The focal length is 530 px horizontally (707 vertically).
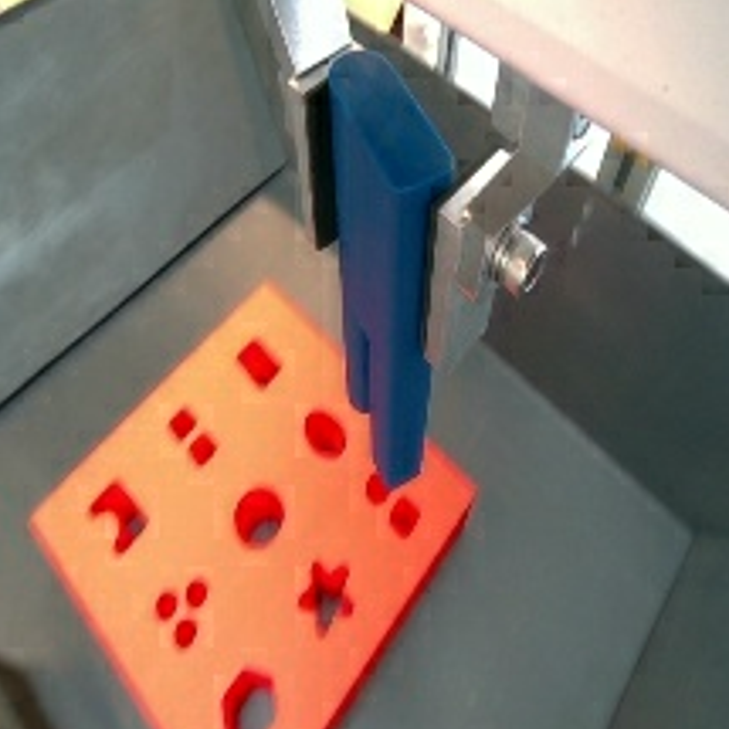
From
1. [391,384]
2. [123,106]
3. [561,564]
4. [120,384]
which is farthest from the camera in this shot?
[123,106]

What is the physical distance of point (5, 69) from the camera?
469 millimetres

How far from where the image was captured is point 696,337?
0.371m

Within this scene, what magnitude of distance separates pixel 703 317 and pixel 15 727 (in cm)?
48.7

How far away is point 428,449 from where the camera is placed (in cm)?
40.4

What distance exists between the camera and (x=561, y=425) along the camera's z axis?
1.548 feet

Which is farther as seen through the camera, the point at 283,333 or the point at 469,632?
the point at 283,333

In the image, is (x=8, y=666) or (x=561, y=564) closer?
(x=8, y=666)

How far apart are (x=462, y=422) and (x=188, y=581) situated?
24.8 centimetres

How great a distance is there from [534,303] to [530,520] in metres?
0.137

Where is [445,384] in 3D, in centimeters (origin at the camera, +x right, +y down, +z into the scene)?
(7.5, 1.4, 49.0)

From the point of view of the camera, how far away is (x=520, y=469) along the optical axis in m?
0.454

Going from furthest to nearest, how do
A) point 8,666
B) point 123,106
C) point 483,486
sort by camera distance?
1. point 123,106
2. point 483,486
3. point 8,666

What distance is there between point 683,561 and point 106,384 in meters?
0.508

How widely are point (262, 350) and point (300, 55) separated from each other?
33.2cm

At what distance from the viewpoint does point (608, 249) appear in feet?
1.287

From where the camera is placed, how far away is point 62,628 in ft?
1.284

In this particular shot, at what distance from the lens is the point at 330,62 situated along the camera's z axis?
0.420ft

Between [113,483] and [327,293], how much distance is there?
239mm

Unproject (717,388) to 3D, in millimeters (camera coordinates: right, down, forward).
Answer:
(252, 13, 373)

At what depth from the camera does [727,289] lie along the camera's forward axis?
348 millimetres

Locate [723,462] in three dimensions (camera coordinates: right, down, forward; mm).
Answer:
(268, 55, 389)

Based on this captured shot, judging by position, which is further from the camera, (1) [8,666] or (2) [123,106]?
(2) [123,106]
